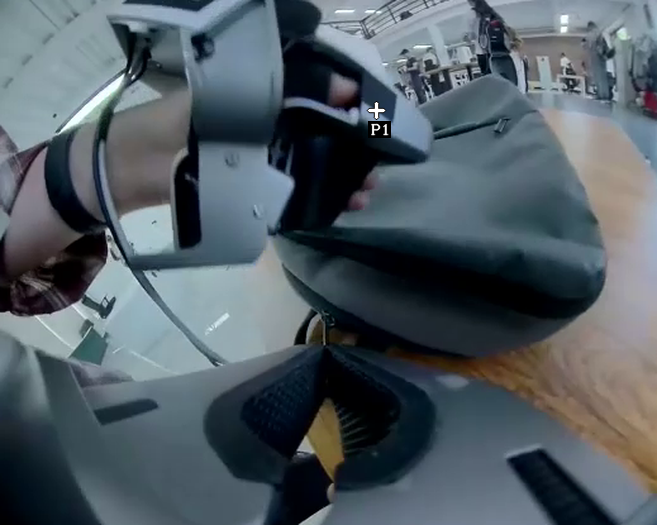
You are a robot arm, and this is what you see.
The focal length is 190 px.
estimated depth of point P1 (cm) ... 10.4
